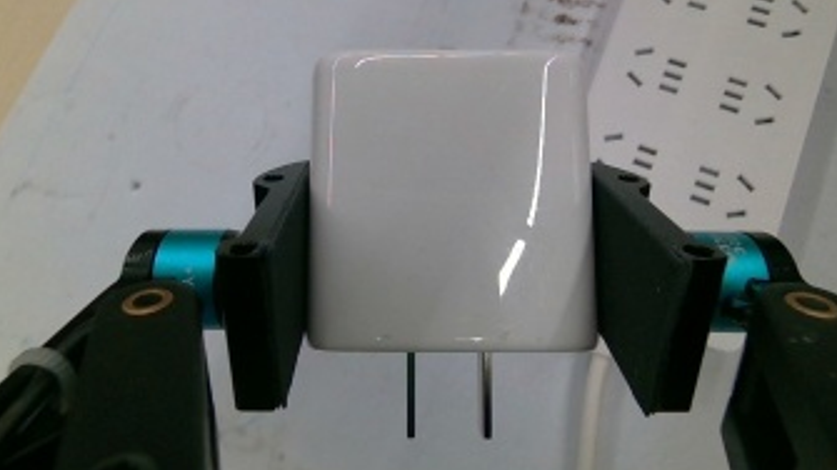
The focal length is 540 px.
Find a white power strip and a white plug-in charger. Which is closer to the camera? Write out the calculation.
White power strip: pixel (730, 61), depth ≈ 22.8 cm
White plug-in charger: pixel (450, 198), depth ≈ 7.9 cm
Compare the depths: 7.9 < 22.8
Closer: white plug-in charger
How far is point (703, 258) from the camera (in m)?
0.06
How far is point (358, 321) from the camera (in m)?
0.08
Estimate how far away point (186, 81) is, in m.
0.29
